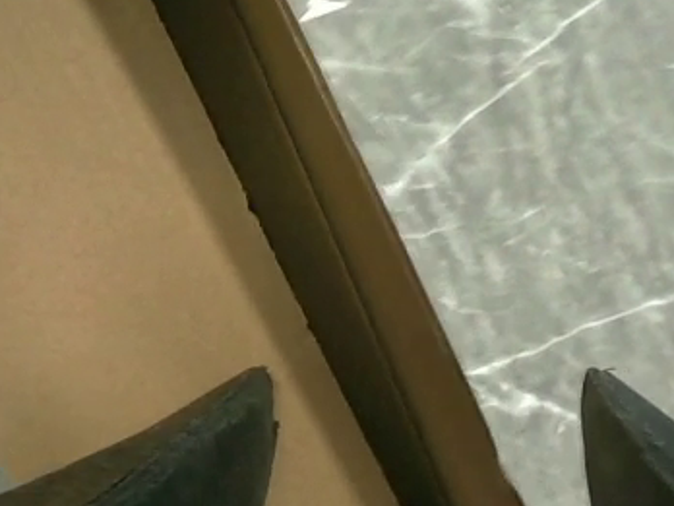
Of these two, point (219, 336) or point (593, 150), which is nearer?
point (219, 336)

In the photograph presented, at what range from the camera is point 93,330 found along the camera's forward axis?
14.4 centimetres

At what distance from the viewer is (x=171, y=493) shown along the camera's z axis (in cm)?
9.8

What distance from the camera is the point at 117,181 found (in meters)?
0.147

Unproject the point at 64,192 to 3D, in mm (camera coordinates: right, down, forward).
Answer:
(-47, -10, 143)

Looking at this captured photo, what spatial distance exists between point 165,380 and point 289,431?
0.089 feet

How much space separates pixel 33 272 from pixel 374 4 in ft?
0.944

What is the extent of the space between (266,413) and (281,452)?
1.7 centimetres

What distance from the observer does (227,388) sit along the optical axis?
131mm

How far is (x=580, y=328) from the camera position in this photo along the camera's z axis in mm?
434

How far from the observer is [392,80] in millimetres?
391

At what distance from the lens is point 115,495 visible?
3.45 inches

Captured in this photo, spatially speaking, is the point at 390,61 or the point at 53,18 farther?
the point at 390,61

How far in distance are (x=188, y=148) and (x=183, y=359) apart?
4.0 centimetres

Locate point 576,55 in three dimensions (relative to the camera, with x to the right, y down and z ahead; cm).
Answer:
(14.3, -11.9, 44.6)

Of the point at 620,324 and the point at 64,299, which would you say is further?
the point at 620,324

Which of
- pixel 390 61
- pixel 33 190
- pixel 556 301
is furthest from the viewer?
pixel 556 301

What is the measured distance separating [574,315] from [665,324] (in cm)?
8.0

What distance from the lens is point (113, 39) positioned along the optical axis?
0.147 metres

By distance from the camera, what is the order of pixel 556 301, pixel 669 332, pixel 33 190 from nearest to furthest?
1. pixel 33 190
2. pixel 556 301
3. pixel 669 332

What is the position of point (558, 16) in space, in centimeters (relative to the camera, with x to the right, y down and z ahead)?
(13.1, -13.9, 44.1)

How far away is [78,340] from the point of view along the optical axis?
14.3 centimetres

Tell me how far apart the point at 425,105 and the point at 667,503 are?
333 millimetres
